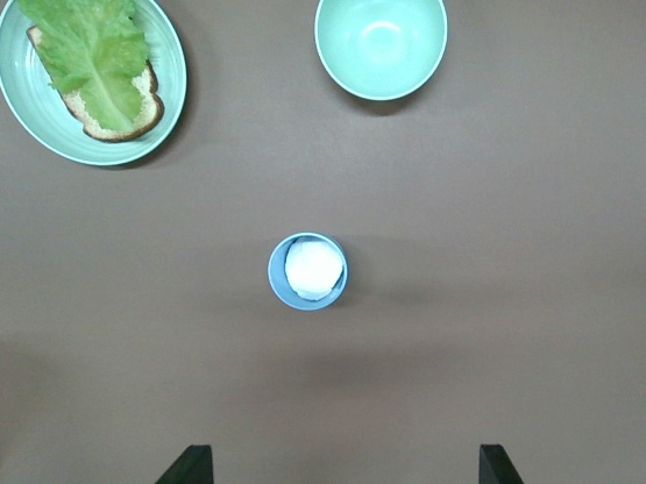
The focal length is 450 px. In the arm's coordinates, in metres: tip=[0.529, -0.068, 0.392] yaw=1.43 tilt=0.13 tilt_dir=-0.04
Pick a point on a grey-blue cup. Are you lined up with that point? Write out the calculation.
Grey-blue cup: at (340, 285)
Where the gripper would land: (362, 263)
Gap right in the image ~ -0.025 m
Gap up in the image ~ -0.016 m
Image right, in the arm's axes = (cos(yaw), sin(yaw)) = (cos(1.43), sin(1.43)) = (0.140, 0.990)
Image up, in the arm's axes = (-sin(yaw), cos(yaw)) = (-0.990, 0.140)
Move = gap right * image right + gap up * image up = -0.025 * (0.140, 0.990) + (-0.016) * (-0.990, 0.140) = (0.012, -0.027) m
New position = tip + move = (0.529, -0.068) + (0.012, -0.027) = (0.541, -0.095) m
Length of the move = sqrt(0.012**2 + (-0.027)**2) = 0.030 m
Lined up (within 0.02 m)? 0.030 >= 0.02, so no
